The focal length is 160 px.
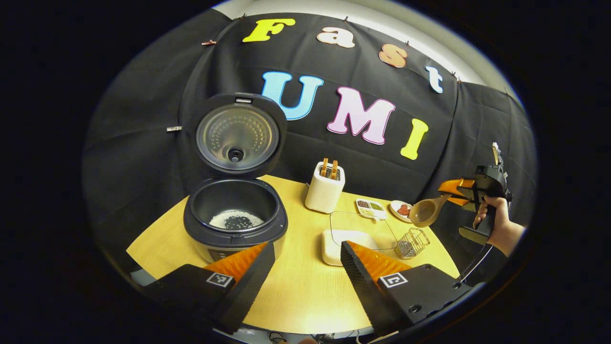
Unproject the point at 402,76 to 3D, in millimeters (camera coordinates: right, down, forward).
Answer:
(560, -662, 572)

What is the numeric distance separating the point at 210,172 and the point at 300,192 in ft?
1.414

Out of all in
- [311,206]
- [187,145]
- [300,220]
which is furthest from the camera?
[187,145]

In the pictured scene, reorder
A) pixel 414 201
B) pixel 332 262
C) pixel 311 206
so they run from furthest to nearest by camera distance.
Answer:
pixel 414 201, pixel 311 206, pixel 332 262

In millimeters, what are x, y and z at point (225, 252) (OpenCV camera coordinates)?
(-145, 155, 209)

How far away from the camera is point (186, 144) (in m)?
0.688

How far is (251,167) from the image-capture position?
0.390 metres

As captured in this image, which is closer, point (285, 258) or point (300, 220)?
point (285, 258)

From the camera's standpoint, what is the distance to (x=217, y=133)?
302 mm

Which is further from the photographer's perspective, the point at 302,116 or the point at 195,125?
the point at 302,116

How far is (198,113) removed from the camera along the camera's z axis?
23.3 centimetres

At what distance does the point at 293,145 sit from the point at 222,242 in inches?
25.22

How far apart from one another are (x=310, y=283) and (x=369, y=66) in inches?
42.23

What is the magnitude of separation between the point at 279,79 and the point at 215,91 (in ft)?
1.231

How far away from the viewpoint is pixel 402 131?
2.375 feet

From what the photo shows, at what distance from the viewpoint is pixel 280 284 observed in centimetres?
26.7

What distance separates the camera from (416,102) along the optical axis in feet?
2.059

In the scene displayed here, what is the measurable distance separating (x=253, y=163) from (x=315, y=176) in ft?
0.758

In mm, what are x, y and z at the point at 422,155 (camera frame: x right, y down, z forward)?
(737, -147, 769)

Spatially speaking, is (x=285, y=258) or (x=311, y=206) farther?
(x=311, y=206)

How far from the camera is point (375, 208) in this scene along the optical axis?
2.194ft

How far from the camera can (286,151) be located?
77.6 centimetres

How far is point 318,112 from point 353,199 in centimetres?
53.5
